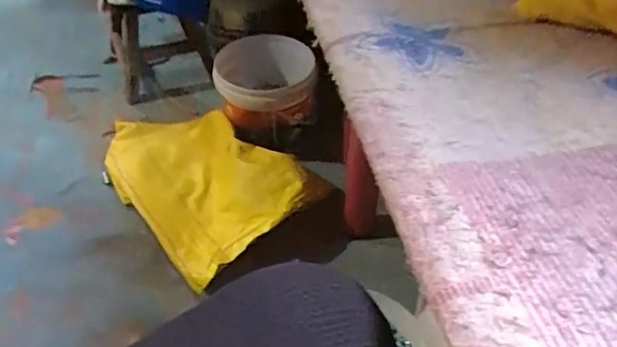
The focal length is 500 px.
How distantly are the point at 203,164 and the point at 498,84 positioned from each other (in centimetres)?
65.9

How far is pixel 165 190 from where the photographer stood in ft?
3.140

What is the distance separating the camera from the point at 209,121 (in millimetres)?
991

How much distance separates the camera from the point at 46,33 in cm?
135.1

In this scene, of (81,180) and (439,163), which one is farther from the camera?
(81,180)

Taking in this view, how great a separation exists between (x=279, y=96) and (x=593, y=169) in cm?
60.0

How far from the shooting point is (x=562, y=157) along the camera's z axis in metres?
0.361

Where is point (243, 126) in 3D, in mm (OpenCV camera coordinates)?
(-137, -99, 1066)

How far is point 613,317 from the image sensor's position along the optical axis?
0.268 metres

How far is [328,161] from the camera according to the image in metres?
1.047

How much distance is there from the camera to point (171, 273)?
33.69 inches

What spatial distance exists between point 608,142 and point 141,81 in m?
1.084

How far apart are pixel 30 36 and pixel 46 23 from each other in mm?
55

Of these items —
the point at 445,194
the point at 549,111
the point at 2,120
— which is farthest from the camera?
the point at 2,120

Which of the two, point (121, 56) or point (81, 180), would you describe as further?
point (121, 56)

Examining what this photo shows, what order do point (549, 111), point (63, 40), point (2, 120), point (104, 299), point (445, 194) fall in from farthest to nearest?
point (63, 40) → point (2, 120) → point (104, 299) → point (549, 111) → point (445, 194)

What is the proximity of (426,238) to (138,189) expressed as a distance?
0.755 m

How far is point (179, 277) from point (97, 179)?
31.9 cm

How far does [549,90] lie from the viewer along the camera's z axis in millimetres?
429

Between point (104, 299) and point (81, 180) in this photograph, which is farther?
point (81, 180)

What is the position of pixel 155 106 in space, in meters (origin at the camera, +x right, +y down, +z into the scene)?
(-0.402, -0.176, 1.315)

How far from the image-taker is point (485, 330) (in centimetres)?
26.2

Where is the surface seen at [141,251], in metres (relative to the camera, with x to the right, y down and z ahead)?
(-0.296, 0.138, 0.888)
